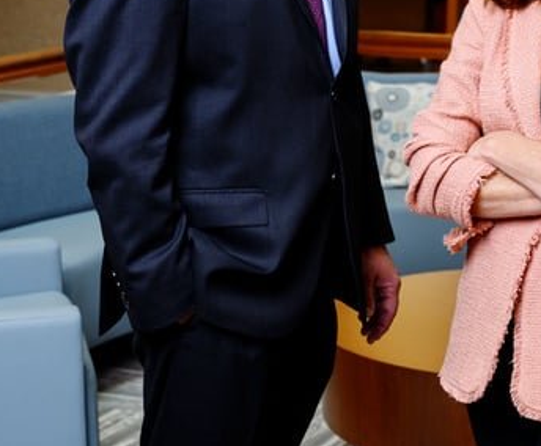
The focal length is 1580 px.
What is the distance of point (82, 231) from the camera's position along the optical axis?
5171 mm

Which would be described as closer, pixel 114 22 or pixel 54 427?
pixel 114 22

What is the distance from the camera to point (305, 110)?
225 cm

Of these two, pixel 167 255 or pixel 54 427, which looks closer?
pixel 167 255

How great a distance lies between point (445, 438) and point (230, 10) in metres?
1.79

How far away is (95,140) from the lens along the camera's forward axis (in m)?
2.16

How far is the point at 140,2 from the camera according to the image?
2.11 meters

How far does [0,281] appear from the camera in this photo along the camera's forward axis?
14.1 ft

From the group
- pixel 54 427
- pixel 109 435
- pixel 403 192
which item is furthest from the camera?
pixel 403 192

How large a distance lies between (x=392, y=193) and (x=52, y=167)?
3.94 feet

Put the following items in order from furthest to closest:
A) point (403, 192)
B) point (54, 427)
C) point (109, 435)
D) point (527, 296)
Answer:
point (403, 192)
point (109, 435)
point (54, 427)
point (527, 296)

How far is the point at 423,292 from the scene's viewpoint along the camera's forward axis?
4404 mm

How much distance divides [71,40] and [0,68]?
3.70 meters

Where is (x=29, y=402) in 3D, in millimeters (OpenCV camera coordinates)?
(-543, 405, 3664)

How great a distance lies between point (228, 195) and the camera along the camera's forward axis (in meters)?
2.21

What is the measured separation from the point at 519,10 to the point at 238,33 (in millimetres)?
398

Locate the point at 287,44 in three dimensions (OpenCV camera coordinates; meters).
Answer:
(0.02, -0.25, 2.21)

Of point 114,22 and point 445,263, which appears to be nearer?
point 114,22

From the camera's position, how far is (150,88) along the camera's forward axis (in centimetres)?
213

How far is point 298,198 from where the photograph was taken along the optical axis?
88.4 inches

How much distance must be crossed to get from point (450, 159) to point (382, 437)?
173cm

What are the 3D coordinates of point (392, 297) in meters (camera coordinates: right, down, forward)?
(0.20, 0.12, 2.55)

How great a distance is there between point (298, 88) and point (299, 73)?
0.02m
